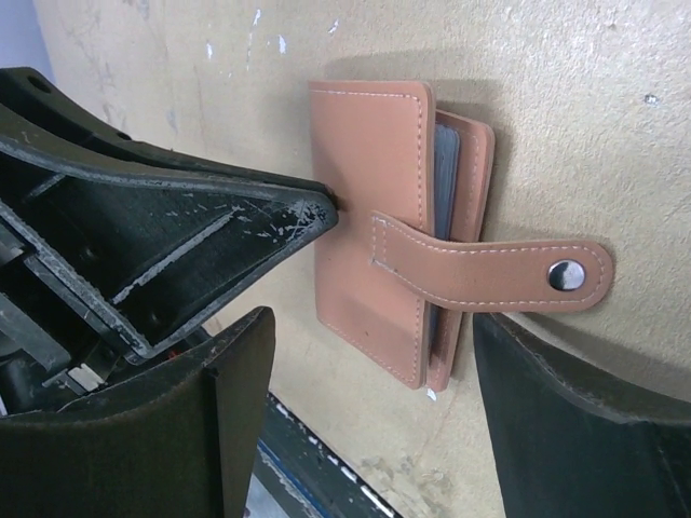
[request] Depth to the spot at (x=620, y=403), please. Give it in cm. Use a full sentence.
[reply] The camera is separated from the spot at (x=620, y=403) by 6.9 centimeters.
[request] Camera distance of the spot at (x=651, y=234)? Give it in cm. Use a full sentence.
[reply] The spot at (x=651, y=234) has a depth from the camera of 11.1 centimeters.
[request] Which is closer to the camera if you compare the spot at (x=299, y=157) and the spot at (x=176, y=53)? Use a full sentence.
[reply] Between the spot at (x=299, y=157) and the spot at (x=176, y=53), the one that comes first in depth is the spot at (x=299, y=157).
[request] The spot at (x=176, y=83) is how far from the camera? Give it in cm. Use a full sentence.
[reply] The spot at (x=176, y=83) has a depth from the camera of 30.4 centimeters.
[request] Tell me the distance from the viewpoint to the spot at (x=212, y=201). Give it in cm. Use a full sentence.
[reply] Seen from the camera, the spot at (x=212, y=201) lies at a depth of 16.0 centimeters.
